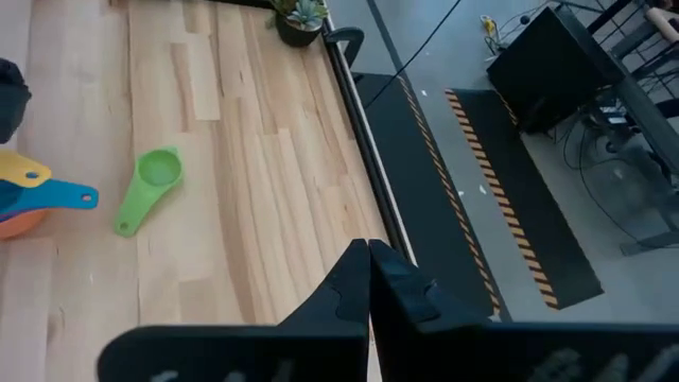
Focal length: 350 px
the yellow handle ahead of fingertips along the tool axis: 0.240m
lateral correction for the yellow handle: Left
